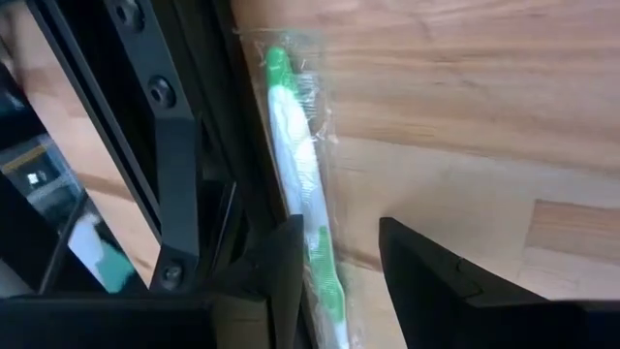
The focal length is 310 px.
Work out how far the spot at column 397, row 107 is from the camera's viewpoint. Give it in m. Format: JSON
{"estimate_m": 0.09}
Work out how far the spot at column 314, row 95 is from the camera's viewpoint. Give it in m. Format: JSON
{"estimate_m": 0.10}
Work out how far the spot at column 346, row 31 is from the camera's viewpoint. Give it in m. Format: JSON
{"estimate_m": 0.08}
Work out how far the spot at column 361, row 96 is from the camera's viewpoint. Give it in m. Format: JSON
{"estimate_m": 0.09}
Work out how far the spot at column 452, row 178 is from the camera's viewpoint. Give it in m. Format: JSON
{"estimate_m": 0.09}
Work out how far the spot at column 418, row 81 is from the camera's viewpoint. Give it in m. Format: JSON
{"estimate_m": 0.08}
